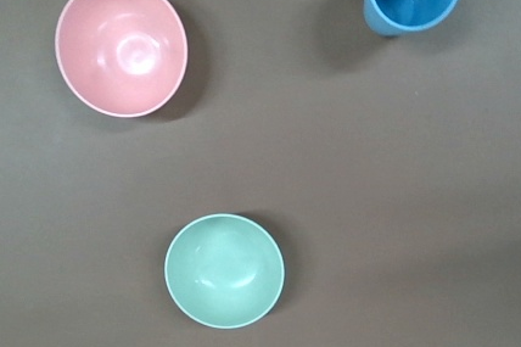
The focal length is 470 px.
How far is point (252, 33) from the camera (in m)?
0.526
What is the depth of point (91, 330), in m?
0.610
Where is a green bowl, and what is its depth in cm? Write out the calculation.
Pixel: (222, 262)
Opposite edges: (164, 271), (284, 271)
Apparent size = 284 - 164 = 120 px
True size ~ 13.9 cm
Distance = focal length * true size / apparent size = 470 * 13.9 / 120 = 54.4 cm
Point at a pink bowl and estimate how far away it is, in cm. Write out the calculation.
Pixel: (122, 51)
Opposite edges: (56, 47), (186, 47)
Apparent size = 186 - 56 = 130 px
True size ~ 13.4 cm
Distance = focal length * true size / apparent size = 470 * 13.4 / 130 = 48.4 cm
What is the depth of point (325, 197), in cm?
56.8
